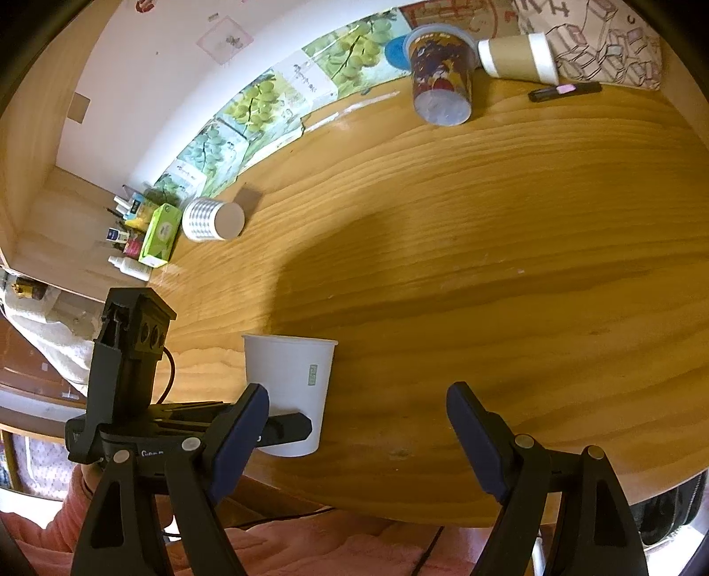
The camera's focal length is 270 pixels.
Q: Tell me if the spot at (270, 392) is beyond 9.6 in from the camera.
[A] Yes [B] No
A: B
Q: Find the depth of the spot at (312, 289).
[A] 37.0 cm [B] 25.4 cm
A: B
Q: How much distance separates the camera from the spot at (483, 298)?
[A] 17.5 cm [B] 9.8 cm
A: A
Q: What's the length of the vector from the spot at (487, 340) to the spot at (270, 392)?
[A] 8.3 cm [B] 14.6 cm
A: B
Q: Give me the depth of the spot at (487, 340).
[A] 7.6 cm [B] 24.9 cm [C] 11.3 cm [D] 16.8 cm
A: D
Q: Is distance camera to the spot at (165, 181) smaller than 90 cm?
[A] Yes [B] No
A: A
